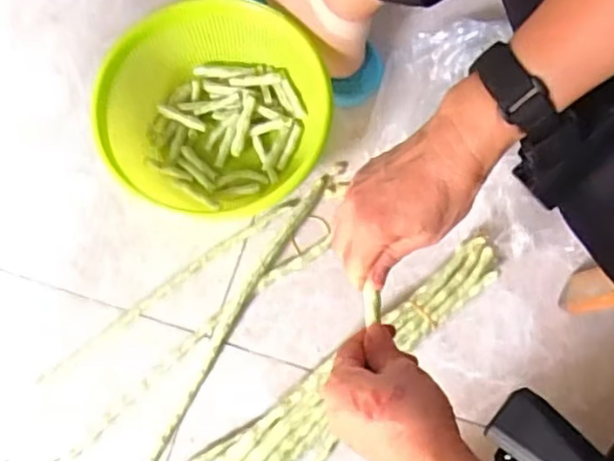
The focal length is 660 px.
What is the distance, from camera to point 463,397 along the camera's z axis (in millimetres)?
673

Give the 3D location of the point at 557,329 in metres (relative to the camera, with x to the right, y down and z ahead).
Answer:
(0.269, 0.106, 0.692)

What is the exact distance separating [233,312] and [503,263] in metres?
0.296

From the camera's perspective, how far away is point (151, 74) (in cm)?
76.3

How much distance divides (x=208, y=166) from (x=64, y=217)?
0.172 m

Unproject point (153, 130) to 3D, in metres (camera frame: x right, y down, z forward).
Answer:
(-0.170, -0.110, 0.764)

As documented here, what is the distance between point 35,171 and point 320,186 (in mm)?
332

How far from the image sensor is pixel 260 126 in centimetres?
75.4

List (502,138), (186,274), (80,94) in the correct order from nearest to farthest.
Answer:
(502,138) < (186,274) < (80,94)

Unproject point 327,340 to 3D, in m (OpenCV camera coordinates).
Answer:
(0.022, 0.120, 0.714)

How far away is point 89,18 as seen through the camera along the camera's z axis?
0.816 meters

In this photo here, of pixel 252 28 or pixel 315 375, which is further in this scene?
pixel 252 28

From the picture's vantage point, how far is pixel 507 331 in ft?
2.291

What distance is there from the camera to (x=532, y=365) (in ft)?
2.233

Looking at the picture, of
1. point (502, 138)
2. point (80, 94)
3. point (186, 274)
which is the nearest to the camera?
point (502, 138)

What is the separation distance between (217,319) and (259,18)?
0.324 m

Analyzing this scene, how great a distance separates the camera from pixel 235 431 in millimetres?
689

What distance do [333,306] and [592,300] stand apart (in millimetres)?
266

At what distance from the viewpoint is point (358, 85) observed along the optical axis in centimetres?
75.8

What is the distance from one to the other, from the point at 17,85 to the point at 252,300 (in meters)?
0.391

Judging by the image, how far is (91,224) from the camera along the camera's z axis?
2.470 feet

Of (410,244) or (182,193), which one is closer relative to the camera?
(410,244)

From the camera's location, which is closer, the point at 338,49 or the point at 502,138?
the point at 502,138
